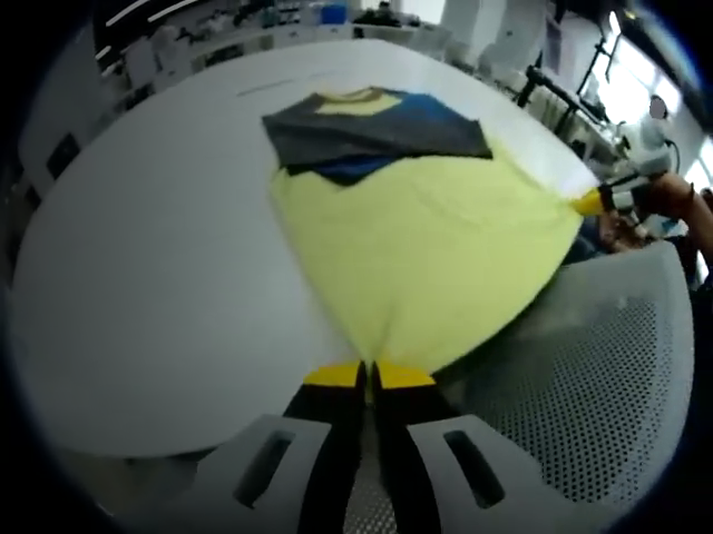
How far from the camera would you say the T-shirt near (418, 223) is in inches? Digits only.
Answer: 8.2
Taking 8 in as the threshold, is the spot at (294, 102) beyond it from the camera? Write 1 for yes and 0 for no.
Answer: 1
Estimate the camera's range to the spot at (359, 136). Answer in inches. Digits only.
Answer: 10.7
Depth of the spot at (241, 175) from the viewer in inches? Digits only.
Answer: 9.4
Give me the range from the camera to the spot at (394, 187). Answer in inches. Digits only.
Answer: 9.4
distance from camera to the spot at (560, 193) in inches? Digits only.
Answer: 11.3
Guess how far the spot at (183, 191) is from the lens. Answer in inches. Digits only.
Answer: 8.8
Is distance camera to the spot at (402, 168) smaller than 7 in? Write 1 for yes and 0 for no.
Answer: 0
